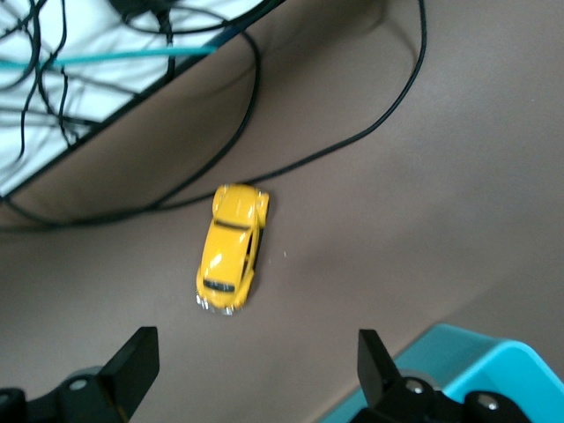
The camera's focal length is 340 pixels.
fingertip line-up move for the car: Left by 0.032 m, up by 0.017 m
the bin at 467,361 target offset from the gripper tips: Right by 0.126 m, down by 0.038 m, forward by 0.042 m
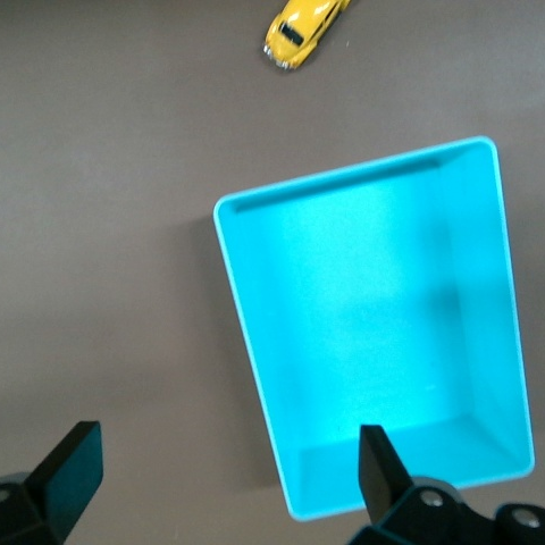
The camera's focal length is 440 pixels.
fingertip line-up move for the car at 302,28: Right by 0.050 m, up by 0.263 m
